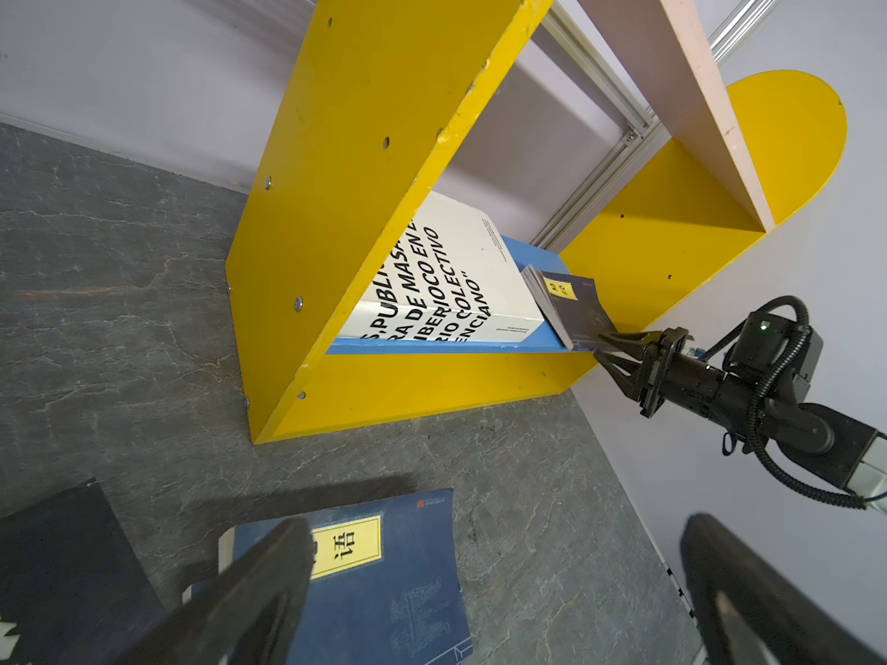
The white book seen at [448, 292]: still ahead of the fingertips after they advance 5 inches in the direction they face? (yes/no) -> Yes.
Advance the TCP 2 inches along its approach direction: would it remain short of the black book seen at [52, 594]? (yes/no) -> Yes.
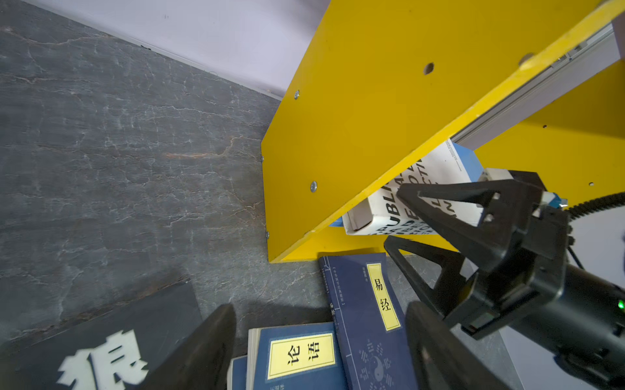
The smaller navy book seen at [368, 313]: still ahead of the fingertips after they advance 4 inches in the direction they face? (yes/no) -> Yes.
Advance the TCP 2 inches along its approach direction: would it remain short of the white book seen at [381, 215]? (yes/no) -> Yes.
